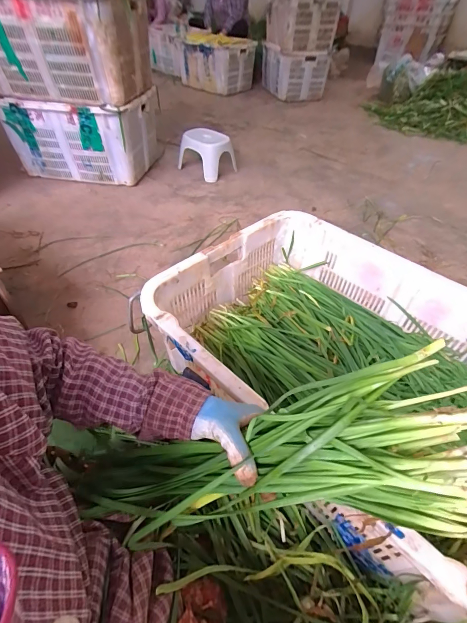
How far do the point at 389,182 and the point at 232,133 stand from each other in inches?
46.73

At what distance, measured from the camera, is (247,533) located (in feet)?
1.605

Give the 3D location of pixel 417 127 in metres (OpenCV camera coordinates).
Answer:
(1.339, -1.339, 2.315)

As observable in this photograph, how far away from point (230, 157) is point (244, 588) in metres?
1.779

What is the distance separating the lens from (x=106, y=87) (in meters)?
1.207

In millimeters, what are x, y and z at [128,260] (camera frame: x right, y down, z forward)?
(-395, -191, 1196)

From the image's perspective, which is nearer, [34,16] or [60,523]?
[60,523]

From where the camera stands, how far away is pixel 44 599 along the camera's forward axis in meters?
0.213

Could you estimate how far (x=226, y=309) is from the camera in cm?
71.5

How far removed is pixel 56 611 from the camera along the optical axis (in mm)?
216

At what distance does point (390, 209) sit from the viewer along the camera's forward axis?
5.156ft

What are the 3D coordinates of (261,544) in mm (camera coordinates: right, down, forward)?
(42, 346, 473)

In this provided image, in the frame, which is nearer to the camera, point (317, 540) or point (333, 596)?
point (333, 596)

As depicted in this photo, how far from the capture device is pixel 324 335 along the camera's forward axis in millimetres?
621

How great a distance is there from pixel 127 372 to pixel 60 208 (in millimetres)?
1328

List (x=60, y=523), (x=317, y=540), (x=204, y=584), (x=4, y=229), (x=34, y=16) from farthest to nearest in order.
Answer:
(x=4, y=229)
(x=34, y=16)
(x=317, y=540)
(x=204, y=584)
(x=60, y=523)

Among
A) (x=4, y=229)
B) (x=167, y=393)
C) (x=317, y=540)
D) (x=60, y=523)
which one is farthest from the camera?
(x=4, y=229)

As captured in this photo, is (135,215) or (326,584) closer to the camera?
(326,584)

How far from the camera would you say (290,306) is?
0.726 meters

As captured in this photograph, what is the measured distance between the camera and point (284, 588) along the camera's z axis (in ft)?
1.471

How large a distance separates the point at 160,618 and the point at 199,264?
0.514 meters

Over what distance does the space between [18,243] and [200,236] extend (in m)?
0.694

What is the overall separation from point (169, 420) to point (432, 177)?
2.051 m
